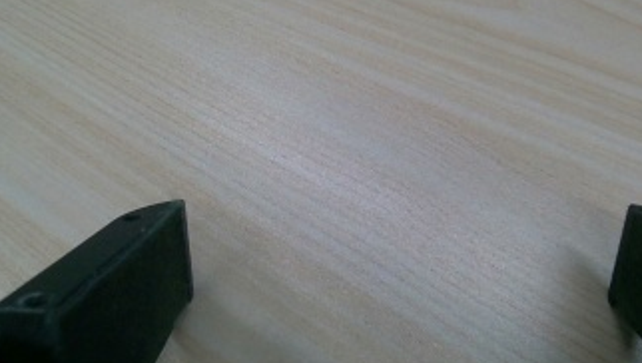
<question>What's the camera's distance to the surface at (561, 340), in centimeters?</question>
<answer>about 9.0 centimeters</answer>
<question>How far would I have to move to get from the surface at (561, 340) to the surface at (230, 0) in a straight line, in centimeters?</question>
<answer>about 13.5 centimeters</answer>
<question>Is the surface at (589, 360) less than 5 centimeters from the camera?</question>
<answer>no</answer>
